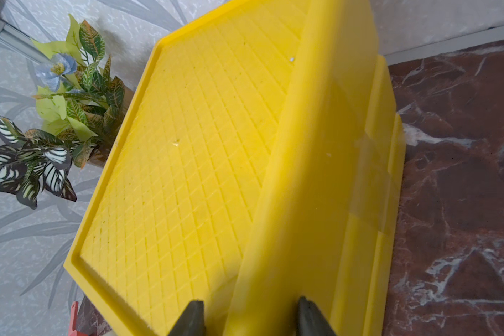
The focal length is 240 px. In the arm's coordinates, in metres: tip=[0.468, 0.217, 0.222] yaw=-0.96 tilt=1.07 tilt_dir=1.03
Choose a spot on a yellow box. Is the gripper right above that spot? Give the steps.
Yellow box: pixel (192, 144)
Spot straight below the gripper: (250, 311)
Error right in the picture ~ -0.042 m
Error up in the picture ~ 0.087 m
Picture right, in the arm's axes = (cos(yaw), sin(yaw)) = (cos(-0.96), sin(-0.96)) = (0.574, -0.819)
Picture up, in the arm's axes = (-sin(yaw), cos(yaw)) = (0.819, 0.574)
Move = error right * picture right + error up * picture up = -0.042 * (0.574, -0.819) + 0.087 * (0.819, 0.574) = (0.047, 0.084) m
New position = tip + move = (0.468, 0.217) + (0.047, 0.084) = (0.515, 0.301) m
Distance to move = sqrt(0.047**2 + 0.084**2) = 0.096 m
Lined up (within 0.02 m)? 0.096 >= 0.02, so no
